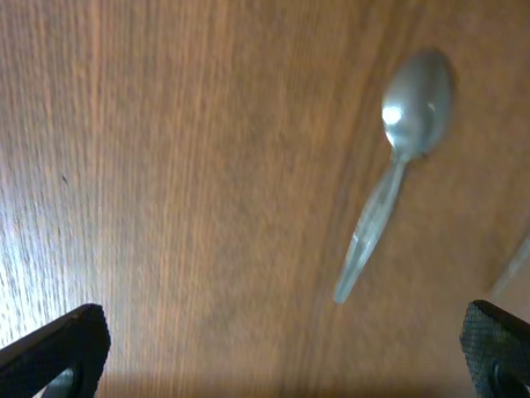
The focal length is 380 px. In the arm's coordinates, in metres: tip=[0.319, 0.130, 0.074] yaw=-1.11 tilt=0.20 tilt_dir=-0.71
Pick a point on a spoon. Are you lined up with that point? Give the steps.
Spoon: at (417, 103)
Spot straight below the gripper: (253, 196)
Error right in the picture ≈ 0.074 m
Error up in the picture ≈ 0.040 m
Picture right, in the arm's axes = (cos(yaw), sin(yaw)) = (cos(-1.11), sin(-1.11)) = (0.445, -0.896)
Picture up, in the arm's axes = (-sin(yaw), cos(yaw)) = (0.896, 0.445)
Move = error right * picture right + error up * picture up = 0.074 * (0.445, -0.896) + 0.040 * (0.896, 0.445) = (0.069, -0.049) m
Goal = tip + move = (0.319, 0.130) + (0.069, -0.049) = (0.388, 0.081) m
Distance to move = sqrt(0.069^2 + (-0.049)^2) = 0.085 m
Lined up (within 0.02 m)? 0.085 >= 0.02, so no
